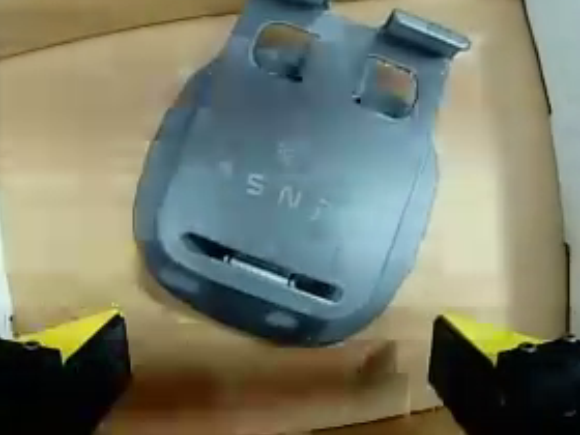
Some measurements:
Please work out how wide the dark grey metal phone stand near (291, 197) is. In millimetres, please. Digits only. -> 76
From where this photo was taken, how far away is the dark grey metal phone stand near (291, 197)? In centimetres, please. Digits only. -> 10.2
